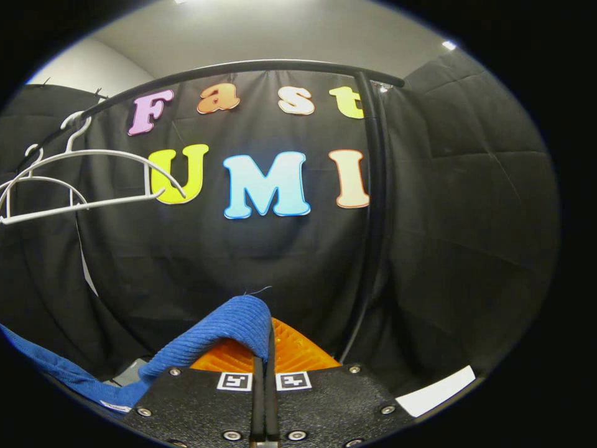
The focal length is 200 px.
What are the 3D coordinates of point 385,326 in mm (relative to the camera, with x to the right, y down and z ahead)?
(494, 604, 868)

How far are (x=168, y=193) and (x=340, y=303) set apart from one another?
1014mm

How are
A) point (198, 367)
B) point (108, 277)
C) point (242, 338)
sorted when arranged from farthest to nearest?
point (108, 277), point (242, 338), point (198, 367)

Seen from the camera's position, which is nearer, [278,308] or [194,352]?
[194,352]

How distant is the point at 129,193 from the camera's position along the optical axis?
0.65 m

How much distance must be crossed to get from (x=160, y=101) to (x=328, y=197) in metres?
1.05

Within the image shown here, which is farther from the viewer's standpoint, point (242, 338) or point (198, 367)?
point (242, 338)

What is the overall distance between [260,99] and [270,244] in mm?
770

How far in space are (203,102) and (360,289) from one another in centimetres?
131.9

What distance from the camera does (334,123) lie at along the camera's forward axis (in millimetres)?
844

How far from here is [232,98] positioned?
75.1 cm

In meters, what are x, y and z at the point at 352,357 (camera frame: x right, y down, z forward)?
(0.395, 0.942, 0.967)

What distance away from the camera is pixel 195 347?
0.08 metres

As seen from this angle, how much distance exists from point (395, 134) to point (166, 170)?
44.99 inches

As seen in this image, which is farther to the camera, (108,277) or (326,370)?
(108,277)

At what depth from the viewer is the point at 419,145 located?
72.5 centimetres

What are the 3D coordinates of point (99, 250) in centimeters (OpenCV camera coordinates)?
(-92.2, 13.8, 57.7)

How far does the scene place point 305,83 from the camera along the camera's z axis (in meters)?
0.81

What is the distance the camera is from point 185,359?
0.07 meters

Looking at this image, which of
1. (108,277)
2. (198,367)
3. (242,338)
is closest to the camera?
(198,367)

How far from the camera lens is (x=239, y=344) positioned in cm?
9.1

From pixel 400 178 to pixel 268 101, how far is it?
750 millimetres

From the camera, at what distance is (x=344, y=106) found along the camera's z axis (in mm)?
853
